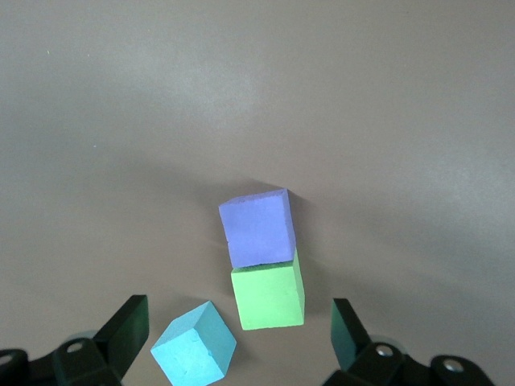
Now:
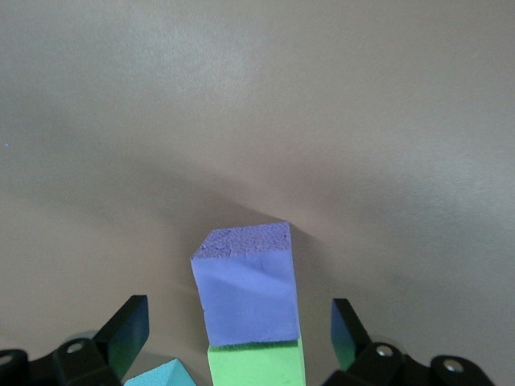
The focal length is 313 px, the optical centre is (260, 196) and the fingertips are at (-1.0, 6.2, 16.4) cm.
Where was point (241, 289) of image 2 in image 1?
[252, 224]
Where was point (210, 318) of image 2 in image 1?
[232, 247]
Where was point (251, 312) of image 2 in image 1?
[259, 241]
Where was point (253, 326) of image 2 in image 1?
[261, 251]
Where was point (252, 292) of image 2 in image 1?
[259, 226]
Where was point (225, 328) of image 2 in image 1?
[242, 254]
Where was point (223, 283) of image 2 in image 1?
[240, 220]
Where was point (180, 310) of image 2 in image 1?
[211, 260]
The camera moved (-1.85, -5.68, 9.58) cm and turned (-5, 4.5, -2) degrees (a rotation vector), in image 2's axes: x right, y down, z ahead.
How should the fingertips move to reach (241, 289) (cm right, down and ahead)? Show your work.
In image 1: (252, 224)
Lens distortion: small
Corrected for the turn = (252, 224) rotated by (5, -4.5, 2) degrees = (227, 196)
Disparity in y = 196 - 289 = -93 px
Pixels from centre = 196 - 196 = 0 px
Depth = (focal length * move down - pixels from centre * move ahead) / disparity = (313 * (-5.68) - 0 * 9.58) / (-93) = (-1777.84 - 0) / (-93) = -1777.84 / (-93) = 19.1 cm
Right of the camera = (x - centre x) * depth / focal length = (241 - 260) * 19.1 / 313 = -1.2 cm
Down from the camera = (y - centre y) * depth / focal length = (289 - 196) * 19.1 / 313 = 5.7 cm
From the fingertips = (right, down, depth) - fingertips = (-1.2, 5.7, 19.1) - (-1.0, 6.2, 16.4) = (-0.2, -0.5, 2.7) cm
Between the fingers? no
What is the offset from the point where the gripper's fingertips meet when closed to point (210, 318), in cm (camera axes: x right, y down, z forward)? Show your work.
In image 1: (232, 247)
Lens distortion: small
Corrected for the turn = (232, 247) rotated by (5, -4.5, 2) degrees = (206, 218)
Disparity in y = 218 - 318 = -100 px
Pixels from centre = 218 - 196 = 22 px
Depth = (focal length * move down - pixels from centre * move ahead) / disparity = (313 * (-5.68) - 22 * 9.58) / (-100) = (-1777.84 - 210.76) / (-100) = -1988.6 / (-100) = 19.9 cm
Right of the camera = (x - centre x) * depth / focal length = (210 - 260) * 19.9 / 313 = -3.2 cm
Down from the camera = (y - centre y) * depth / focal length = (318 - 196) * 19.9 / 313 = 7.8 cm
From the fingertips = (right, down, depth) - fingertips = (-3.2, 7.8, 19.9) - (-1.0, 6.2, 16.4) = (-2.2, 1.6, 3.5) cm
Between the fingers? no
